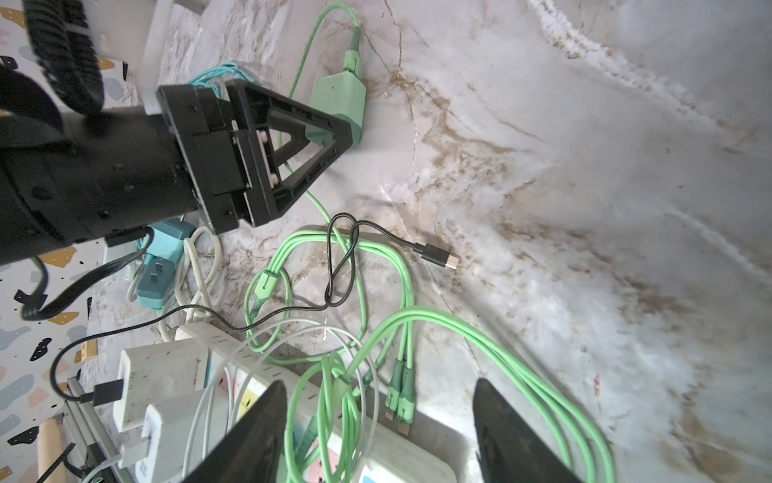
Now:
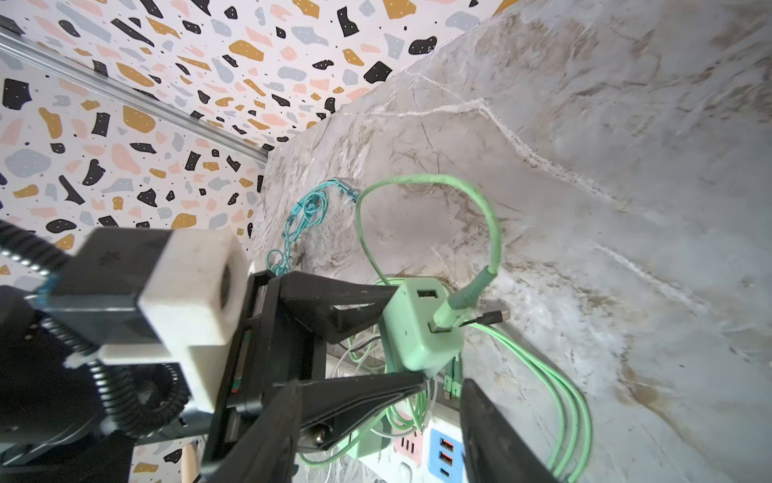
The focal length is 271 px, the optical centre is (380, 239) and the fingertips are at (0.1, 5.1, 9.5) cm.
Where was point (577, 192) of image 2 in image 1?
[650, 109]
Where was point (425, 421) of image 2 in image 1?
[357, 468]
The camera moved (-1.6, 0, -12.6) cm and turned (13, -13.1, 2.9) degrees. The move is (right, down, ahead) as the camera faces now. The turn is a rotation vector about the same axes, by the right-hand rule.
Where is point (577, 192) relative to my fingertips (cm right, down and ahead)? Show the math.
Same point in image 1: (650, 109)
Lens distortion: small
Corrected for the turn = (650, 109) rotated by (-13, 13.1, -2.9) degrees = (763, 134)
Parallax in x = 763 − 577 = 186 px
Pixels from centre = 763 − 380 = 383 px
Depth = (focal length × move right − pixels from centre × move ahead) ÷ parallax = (271 × (-1.6) − 383 × (-12.6)) ÷ 186 = (-433.6 − (-4825.8)) ÷ 186 = 4392.2 ÷ 186 = 23.6 cm
Right of the camera ≈ 17.3 cm
Down from the camera ≈ -3.9 cm
Offset = (right, down, depth) − fingertips = (17.3, -3.9, 23.6) − (0.1, 5.1, 9.5) = (17.2, -9.0, 14.1) cm
Would closing now pinch that exact spot? no
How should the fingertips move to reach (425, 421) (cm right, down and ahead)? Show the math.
Same point in image 1: (357, 468)
Lens distortion: small
Corrected for the turn = (357, 468) rotated by (-13, 13.1, -2.9) degrees = (439, 605)
Parallax in y = 605 − 421 = 184 px
Pixels from centre = 605 − 239 = 366 px
Depth = (focal length × move down − pixels from centre × move ahead) ÷ parallax = (271 × 0 − 366 × (-12.6)) ÷ 184 = (0 − (-4611.6)) ÷ 184 = 4611.6 ÷ 184 = 25.1 cm
Right of the camera ≈ 4.2 cm
Down from the camera ≈ 15.7 cm
Offset = (right, down, depth) − fingertips = (4.2, 15.7, 25.1) − (0.1, 5.1, 9.5) = (4.1, 10.6, 15.6) cm
Would closing now pinch that exact spot? no
